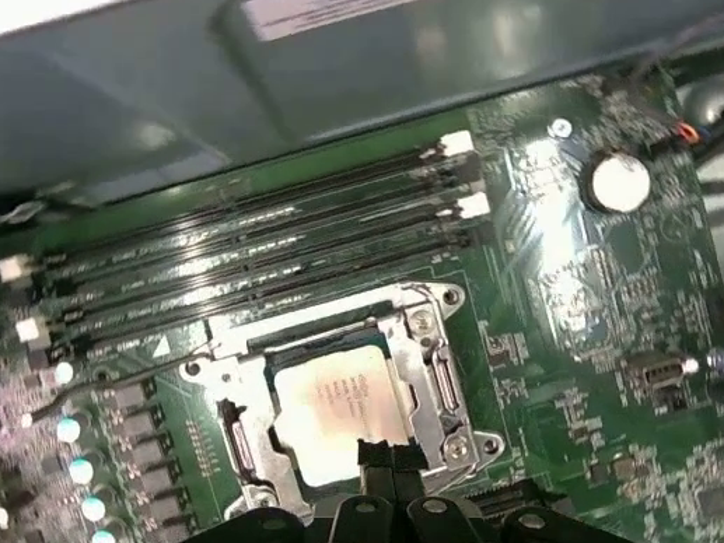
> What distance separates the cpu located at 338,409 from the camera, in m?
0.191 m
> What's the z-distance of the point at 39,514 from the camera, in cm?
20.0 cm
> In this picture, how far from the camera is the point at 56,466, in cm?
19.8 cm
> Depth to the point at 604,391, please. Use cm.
20.1 cm
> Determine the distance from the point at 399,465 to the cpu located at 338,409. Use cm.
5.1 cm
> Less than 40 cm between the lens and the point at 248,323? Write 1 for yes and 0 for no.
1
